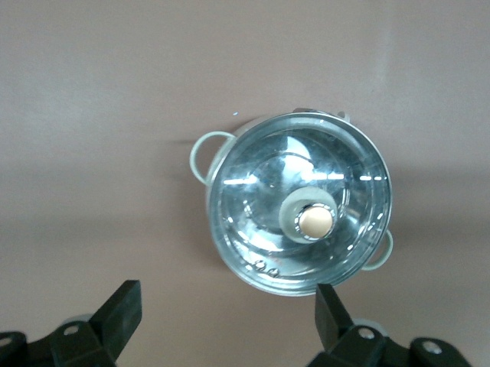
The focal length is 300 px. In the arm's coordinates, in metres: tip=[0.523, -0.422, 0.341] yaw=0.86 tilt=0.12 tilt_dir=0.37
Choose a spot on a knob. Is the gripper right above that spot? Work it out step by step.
Knob: pixel (315, 222)
Spot straight below the gripper: (221, 211)
Offset right in the image ~ 0.101 m
Offset up in the image ~ 0.000 m
Image right, in the arm's axes = (cos(yaw), sin(yaw)) = (cos(0.86), sin(0.86)) = (0.652, 0.758)
Image up, in the arm's axes = (-sin(yaw), cos(yaw)) = (-0.758, 0.652)
Move = offset right * image right + offset up * image up = 0.101 * (0.652, 0.758) + 0.000 * (-0.758, 0.652) = (0.066, 0.077) m
Goal = tip + move = (0.523, -0.422) + (0.066, 0.077) = (0.589, -0.345) m
Distance to move = sqrt(0.066**2 + 0.077**2) = 0.101 m
Lined up (within 0.02 m)? 0.101 >= 0.02, so no
